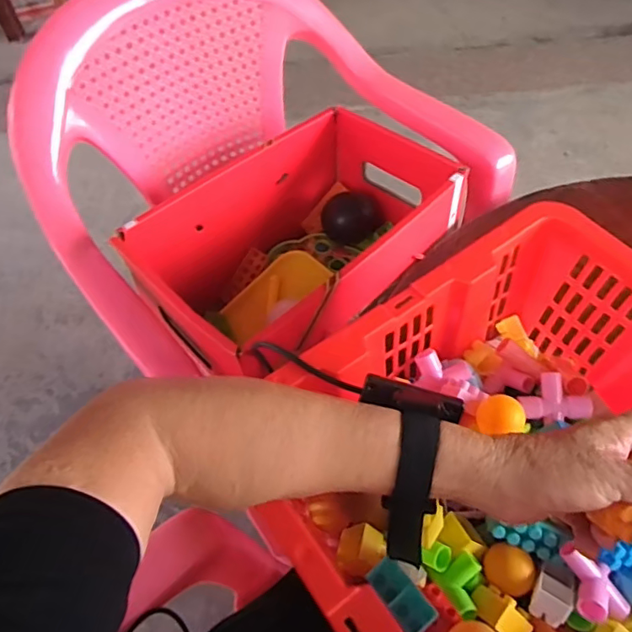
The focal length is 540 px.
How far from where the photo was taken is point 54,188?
621 millimetres

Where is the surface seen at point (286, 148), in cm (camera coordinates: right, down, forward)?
(-3.9, -22.2, 71.5)

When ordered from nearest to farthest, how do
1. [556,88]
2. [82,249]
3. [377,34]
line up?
[82,249] < [556,88] < [377,34]

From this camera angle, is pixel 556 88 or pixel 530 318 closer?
pixel 530 318

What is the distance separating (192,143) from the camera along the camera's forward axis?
0.76 meters

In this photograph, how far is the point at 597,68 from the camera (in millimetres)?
1649

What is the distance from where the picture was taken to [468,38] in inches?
68.99

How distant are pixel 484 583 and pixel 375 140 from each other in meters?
0.56

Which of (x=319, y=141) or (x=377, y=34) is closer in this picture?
(x=319, y=141)

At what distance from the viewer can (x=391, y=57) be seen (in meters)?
1.71

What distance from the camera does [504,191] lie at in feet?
2.35

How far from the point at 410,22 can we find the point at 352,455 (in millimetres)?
1853

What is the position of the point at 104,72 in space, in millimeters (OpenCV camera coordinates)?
(-254, -293, 648)

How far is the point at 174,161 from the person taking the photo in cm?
75.3

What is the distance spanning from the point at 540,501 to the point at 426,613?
4.50 inches

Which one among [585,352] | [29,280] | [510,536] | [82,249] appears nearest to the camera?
[510,536]

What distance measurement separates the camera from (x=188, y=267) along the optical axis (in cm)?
70.0

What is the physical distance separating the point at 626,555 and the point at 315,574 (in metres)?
0.23

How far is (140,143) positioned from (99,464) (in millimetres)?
540

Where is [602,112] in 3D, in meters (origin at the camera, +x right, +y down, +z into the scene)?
(0.813, -0.579, 1.534)

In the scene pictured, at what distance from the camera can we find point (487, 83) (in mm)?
1651

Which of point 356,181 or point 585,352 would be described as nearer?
point 585,352

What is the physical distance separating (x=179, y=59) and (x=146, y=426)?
580 millimetres
